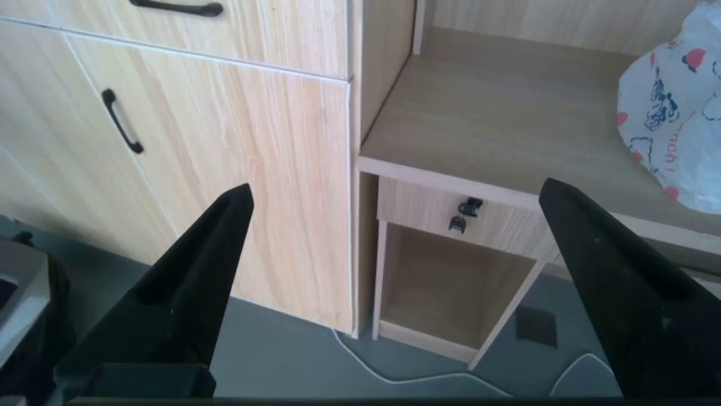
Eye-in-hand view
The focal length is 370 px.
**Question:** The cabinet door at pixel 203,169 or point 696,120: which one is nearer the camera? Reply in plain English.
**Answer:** Point 696,120 is closer to the camera.

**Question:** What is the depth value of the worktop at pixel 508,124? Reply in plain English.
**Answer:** Approximately 56.7 cm.

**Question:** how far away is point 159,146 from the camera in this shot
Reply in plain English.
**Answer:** The depth is 61.3 cm.

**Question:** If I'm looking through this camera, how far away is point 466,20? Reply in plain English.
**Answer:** Roughly 74.7 cm from the viewpoint.

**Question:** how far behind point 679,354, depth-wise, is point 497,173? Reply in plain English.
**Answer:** My estimate is 42.5 cm.

